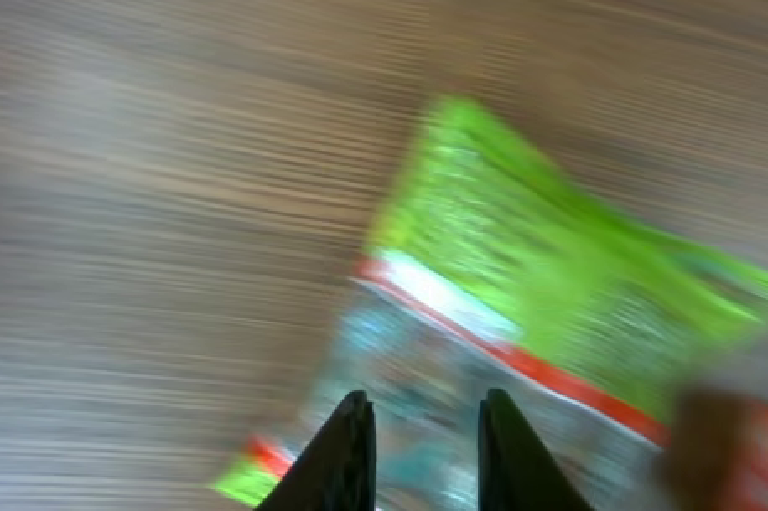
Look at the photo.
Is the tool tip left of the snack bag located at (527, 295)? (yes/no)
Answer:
yes
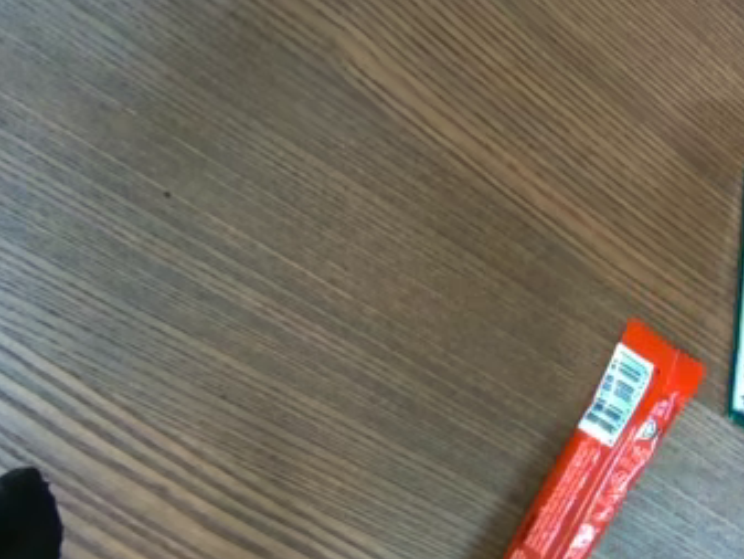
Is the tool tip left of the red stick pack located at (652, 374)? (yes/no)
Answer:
yes
